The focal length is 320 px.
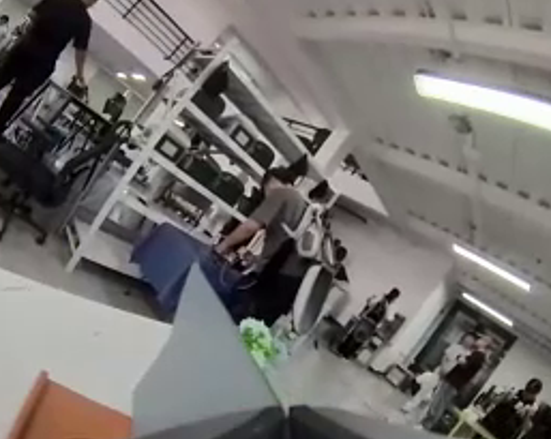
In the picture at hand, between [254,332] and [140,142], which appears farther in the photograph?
[140,142]

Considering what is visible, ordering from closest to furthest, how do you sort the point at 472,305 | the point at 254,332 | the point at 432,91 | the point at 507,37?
the point at 254,332, the point at 507,37, the point at 432,91, the point at 472,305

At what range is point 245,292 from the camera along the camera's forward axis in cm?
197.9

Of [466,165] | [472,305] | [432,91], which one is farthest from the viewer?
[472,305]

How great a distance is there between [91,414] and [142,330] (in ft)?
1.147

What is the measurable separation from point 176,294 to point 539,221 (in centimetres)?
339.6

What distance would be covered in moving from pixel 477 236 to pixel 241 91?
394.3 centimetres

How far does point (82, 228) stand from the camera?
2.370 m

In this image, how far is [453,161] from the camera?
132.39 inches

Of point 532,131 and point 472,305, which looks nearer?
point 532,131

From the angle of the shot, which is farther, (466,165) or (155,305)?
(466,165)

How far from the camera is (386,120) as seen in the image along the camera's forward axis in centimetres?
363.9

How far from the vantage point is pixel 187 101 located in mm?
2125

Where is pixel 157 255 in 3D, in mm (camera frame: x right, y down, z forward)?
(-802, 240, 2111)

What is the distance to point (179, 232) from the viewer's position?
217.6 cm

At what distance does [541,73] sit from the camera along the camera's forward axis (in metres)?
1.687

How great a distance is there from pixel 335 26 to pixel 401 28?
0.672 m

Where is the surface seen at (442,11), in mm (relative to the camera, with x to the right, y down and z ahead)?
(1106, -1416, 1861)

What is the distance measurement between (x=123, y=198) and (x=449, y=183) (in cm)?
336.5

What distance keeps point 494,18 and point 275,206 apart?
5.962 feet

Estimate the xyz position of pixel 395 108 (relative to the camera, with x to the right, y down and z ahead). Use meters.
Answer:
(1.279, -1.213, 3.307)

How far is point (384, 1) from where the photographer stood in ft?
6.994

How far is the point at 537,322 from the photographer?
4.734 meters
